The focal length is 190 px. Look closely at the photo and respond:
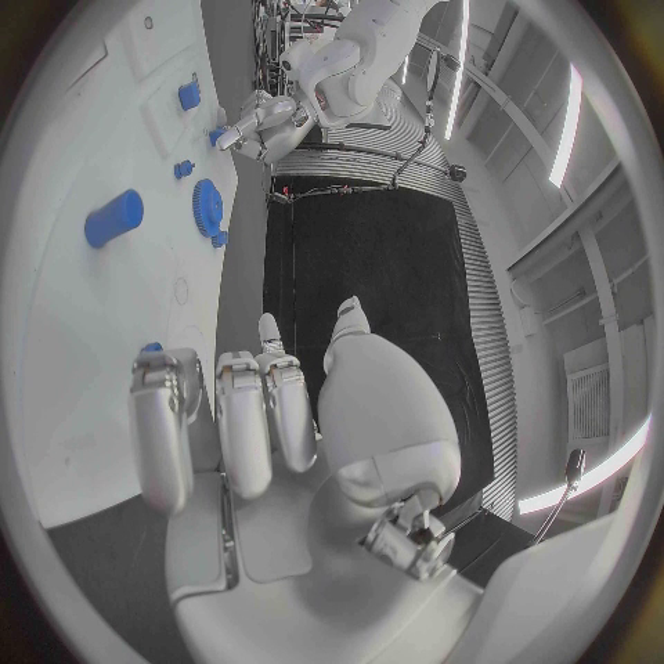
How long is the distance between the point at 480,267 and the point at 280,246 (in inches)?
62.06

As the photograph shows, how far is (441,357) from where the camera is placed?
1.03 meters

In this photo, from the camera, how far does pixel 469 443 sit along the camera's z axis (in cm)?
97.1

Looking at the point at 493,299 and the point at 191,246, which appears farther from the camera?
the point at 493,299

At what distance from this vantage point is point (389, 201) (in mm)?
1071

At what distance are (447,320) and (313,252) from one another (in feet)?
3.00

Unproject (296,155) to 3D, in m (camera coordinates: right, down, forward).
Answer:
(-0.197, -0.927, 1.009)

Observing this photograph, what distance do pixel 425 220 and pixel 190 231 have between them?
136.5 cm

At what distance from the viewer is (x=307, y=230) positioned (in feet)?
3.19

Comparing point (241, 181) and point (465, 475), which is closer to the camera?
point (241, 181)

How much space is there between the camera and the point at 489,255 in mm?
1295

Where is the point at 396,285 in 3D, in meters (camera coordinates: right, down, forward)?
(0.404, -0.215, 1.028)

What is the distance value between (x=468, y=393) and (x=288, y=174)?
1.61 metres

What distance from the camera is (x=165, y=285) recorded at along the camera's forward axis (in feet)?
0.44

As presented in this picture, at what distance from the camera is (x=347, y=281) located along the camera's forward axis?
3.224 ft

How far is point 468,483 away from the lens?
882 mm

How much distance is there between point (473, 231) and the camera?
1.27 meters

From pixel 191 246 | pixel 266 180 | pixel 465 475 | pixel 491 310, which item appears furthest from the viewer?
pixel 491 310

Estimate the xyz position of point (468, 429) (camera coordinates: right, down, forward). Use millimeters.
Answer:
(964, 533, 990)

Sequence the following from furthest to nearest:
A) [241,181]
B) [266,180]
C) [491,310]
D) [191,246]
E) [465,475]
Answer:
[491,310] → [465,475] → [266,180] → [241,181] → [191,246]

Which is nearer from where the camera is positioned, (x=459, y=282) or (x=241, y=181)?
(x=241, y=181)

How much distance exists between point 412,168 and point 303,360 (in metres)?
1.46

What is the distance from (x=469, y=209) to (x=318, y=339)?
5.644ft
